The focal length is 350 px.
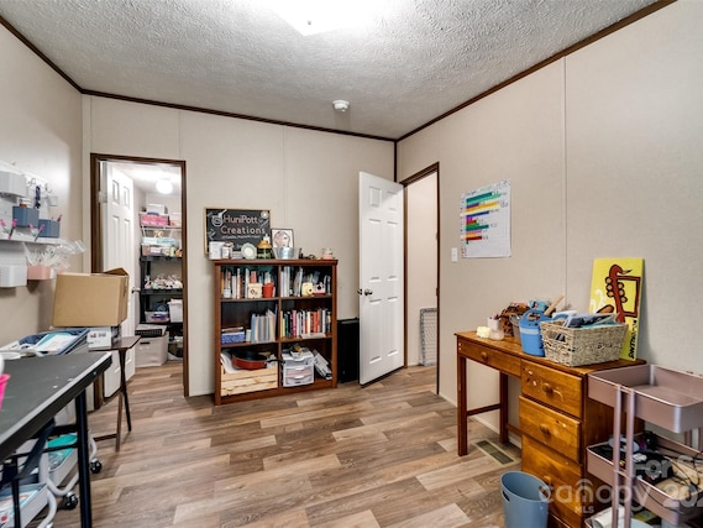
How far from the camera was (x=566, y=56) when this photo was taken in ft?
6.66

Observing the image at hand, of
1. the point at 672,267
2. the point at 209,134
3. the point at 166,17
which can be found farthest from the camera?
the point at 209,134

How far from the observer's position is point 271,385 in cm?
316

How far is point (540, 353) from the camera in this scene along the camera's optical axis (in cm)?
175

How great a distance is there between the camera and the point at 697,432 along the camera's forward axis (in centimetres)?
148

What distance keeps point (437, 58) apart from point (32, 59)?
2578 mm

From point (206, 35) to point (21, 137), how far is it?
1.28 m

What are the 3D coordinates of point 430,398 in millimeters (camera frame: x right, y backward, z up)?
(715, -3094, -1212)

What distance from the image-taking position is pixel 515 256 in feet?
7.75

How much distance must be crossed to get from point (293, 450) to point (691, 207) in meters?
2.51

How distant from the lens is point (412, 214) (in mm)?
3962

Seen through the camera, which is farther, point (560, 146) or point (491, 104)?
point (491, 104)

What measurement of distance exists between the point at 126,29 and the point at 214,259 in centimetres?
164

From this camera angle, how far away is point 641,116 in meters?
1.68

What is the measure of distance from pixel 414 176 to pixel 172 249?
132 inches

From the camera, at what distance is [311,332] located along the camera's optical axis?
336cm

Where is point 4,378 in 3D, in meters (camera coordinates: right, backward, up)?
(-0.82, -0.84, -0.27)

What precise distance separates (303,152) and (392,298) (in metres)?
1.77

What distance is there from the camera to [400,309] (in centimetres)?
385

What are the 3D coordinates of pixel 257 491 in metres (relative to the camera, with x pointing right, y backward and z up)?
(-0.50, -1.88, -1.22)

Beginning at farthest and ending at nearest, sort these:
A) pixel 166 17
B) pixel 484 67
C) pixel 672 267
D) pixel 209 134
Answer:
pixel 209 134
pixel 484 67
pixel 166 17
pixel 672 267

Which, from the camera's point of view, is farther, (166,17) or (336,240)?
(336,240)

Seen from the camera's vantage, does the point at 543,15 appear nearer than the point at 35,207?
Yes
